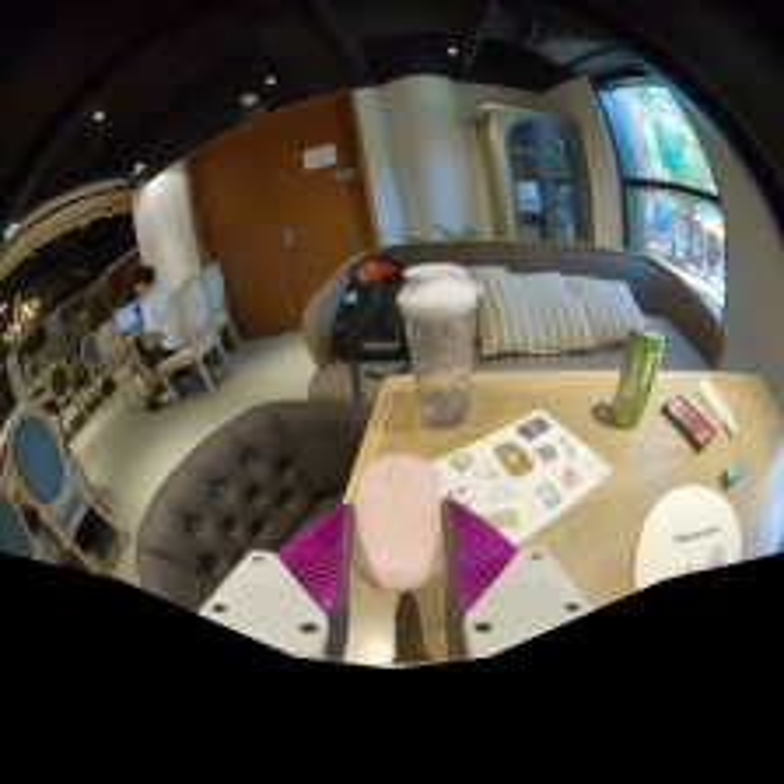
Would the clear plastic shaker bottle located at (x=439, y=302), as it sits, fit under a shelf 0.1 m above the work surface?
Nope.
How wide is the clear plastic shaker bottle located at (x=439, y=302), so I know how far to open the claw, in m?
0.073 m.
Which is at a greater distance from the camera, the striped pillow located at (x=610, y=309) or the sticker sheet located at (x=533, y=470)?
The striped pillow.
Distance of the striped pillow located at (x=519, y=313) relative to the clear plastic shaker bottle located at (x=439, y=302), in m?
0.864 m.
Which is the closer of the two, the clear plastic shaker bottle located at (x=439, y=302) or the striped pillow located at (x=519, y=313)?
The clear plastic shaker bottle.
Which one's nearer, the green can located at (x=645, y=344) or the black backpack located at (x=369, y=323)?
The green can.
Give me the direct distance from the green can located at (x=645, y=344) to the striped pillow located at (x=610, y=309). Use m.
0.937 m.
